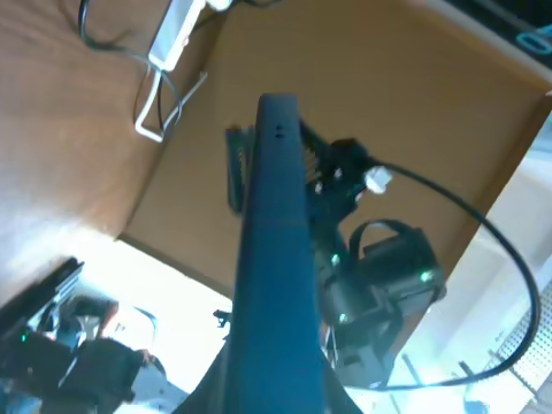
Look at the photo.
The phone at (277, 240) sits 8.1 cm from the camera.
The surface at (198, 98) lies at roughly 86.4 cm from the camera.
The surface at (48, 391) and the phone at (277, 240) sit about 47.0 cm from each other.
